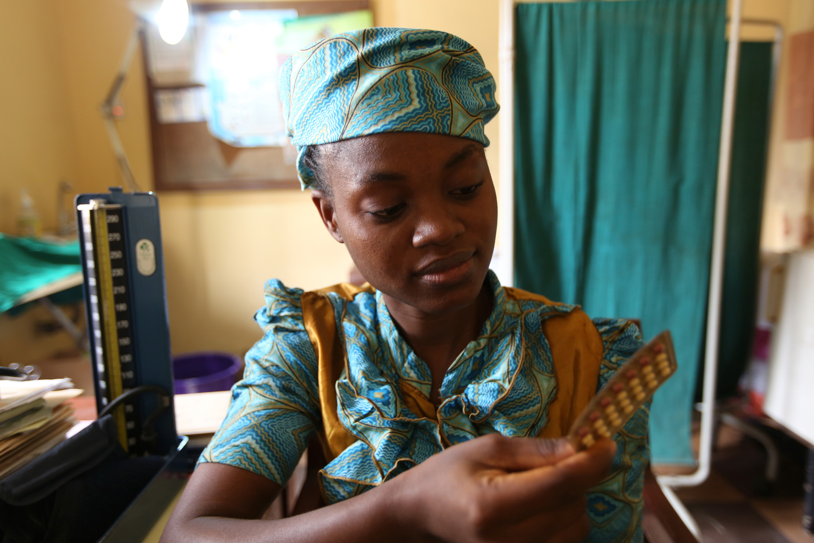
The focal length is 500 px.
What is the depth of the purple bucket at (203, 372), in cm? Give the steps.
Edges: (173, 373), (242, 368)
Real size ~ 32.9 cm
Size in the image = sqrt((242 - 173)**2 + (373 - 368)**2) = 69 px
Distance = focal length * real size / size in the image = 500 * 32.9 / 69 = 238.4 cm
